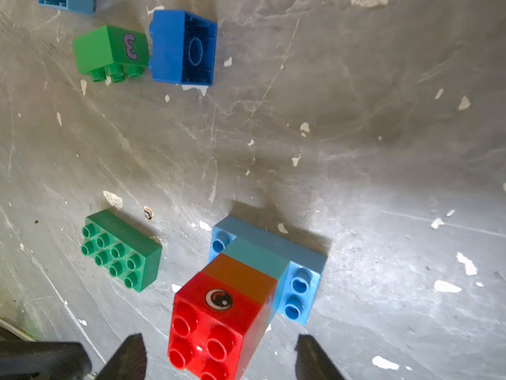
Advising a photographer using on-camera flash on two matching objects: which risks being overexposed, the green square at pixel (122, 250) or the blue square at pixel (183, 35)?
the blue square
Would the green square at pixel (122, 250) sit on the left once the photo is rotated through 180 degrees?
no
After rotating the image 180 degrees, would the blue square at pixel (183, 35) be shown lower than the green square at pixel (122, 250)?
yes
